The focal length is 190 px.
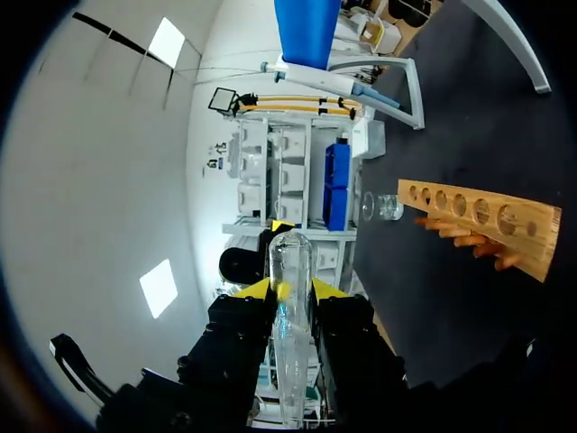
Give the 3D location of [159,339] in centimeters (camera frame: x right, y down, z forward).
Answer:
(-172.8, 167.2, 156.8)

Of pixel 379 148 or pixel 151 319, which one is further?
pixel 151 319

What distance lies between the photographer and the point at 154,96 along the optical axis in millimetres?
1428

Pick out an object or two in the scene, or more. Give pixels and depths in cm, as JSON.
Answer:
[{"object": "test tube", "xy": [291, 325], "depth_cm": 9.5}]

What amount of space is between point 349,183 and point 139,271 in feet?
7.882

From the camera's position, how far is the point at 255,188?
1.860m

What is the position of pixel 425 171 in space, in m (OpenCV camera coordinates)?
(0.250, -0.073, 0.290)

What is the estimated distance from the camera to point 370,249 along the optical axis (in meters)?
0.568

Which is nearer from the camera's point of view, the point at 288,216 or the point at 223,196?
the point at 288,216

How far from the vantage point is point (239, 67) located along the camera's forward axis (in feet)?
6.813

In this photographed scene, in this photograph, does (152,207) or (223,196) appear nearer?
(152,207)

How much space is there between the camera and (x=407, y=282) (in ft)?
1.067

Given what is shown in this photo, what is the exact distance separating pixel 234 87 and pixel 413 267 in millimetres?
2764

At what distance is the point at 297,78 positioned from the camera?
0.231 m

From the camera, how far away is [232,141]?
2274 mm

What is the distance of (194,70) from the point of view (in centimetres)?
201.1

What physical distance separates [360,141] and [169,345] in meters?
3.104

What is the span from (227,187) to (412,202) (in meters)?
2.442
